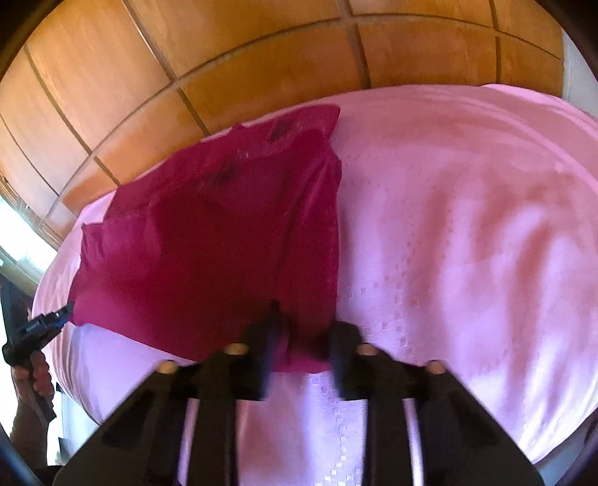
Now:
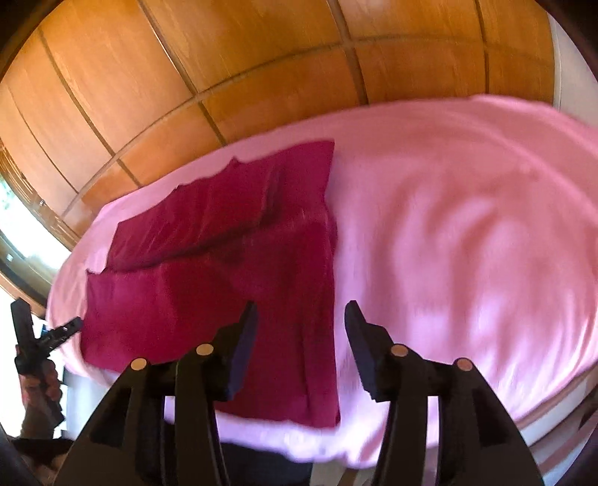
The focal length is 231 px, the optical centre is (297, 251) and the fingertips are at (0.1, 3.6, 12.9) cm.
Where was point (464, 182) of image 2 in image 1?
[495, 172]
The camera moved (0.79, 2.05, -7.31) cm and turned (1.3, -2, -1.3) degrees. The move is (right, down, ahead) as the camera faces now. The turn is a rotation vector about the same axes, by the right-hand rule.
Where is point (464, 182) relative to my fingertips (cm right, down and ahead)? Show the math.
Match in image 1: (495, 172)
Lens distortion: too large to triangulate
Estimated depth: about 20.9 cm
Right of the camera: about 19.5 cm
Down from the camera: about -8.1 cm
Offset = (right, down, depth) - fingertips = (19.5, -8.1, 20.9) - (0.1, 3.6, 12.9) = (19.4, -11.7, 8.0) cm
If I closed now, would that point be between the fingertips? no
